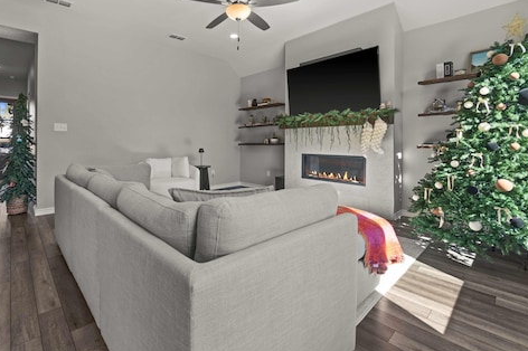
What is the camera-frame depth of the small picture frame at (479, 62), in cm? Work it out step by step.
Edge pixels: (477, 50), (477, 72)
Physical size across the line of sight ≈ 27.0 cm
Size in pixels = 72 - 50 = 22 px
Focal length ≈ 280 px
Depth = focal length × physical size / size in pixels = 280 × 27.0 / 22 = 343.6 cm
